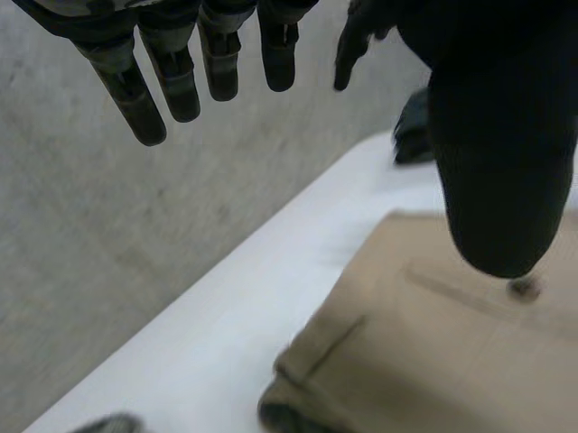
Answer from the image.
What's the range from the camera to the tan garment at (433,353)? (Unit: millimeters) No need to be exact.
roughly 251 mm
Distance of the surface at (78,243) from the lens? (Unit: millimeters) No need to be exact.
roughly 540 mm
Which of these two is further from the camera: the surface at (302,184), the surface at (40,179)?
the surface at (302,184)
